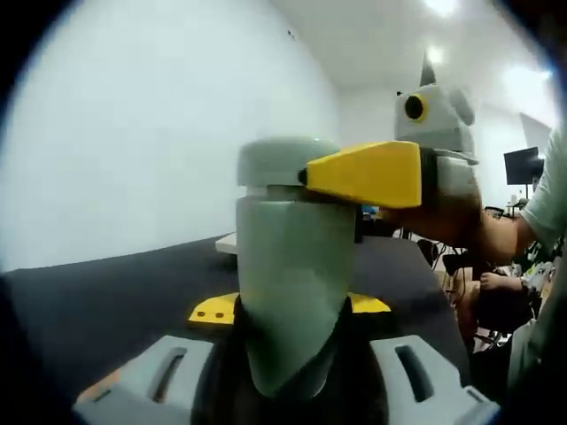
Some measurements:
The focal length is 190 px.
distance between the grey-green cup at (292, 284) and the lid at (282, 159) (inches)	2.0
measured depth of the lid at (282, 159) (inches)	2.7
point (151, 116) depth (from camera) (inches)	15.6
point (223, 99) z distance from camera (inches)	25.5
